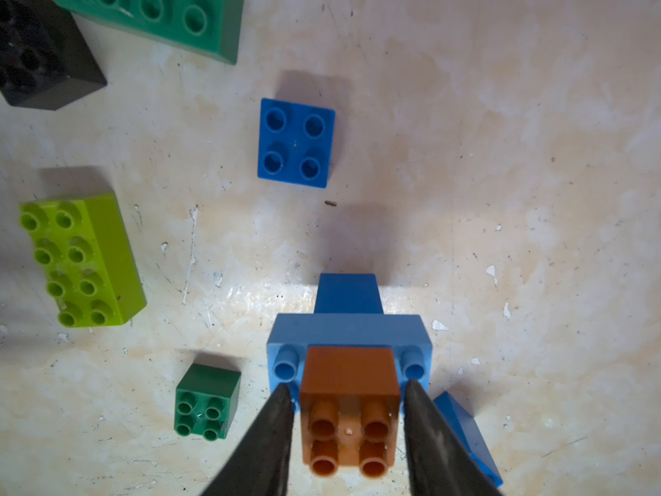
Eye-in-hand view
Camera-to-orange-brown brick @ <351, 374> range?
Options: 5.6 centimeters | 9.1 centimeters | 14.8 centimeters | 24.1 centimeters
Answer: 9.1 centimeters
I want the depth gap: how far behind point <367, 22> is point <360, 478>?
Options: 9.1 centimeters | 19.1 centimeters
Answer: 9.1 centimeters
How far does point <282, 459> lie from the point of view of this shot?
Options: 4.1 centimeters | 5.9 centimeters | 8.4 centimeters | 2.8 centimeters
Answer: 8.4 centimeters
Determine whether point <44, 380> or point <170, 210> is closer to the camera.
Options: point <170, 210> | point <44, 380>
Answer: point <170, 210>
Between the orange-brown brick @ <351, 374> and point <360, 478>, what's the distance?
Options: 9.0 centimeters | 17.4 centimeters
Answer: 17.4 centimeters
